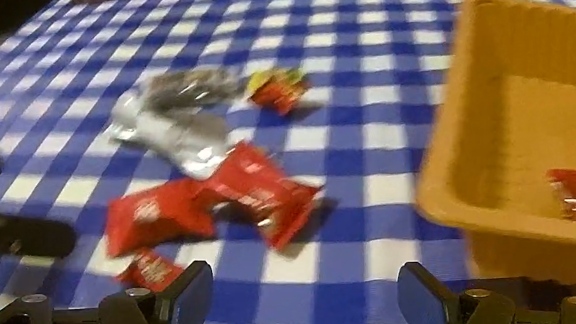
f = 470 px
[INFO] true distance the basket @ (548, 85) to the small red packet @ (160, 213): 32 cm
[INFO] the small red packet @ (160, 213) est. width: 3 cm
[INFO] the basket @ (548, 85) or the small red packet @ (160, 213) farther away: the basket
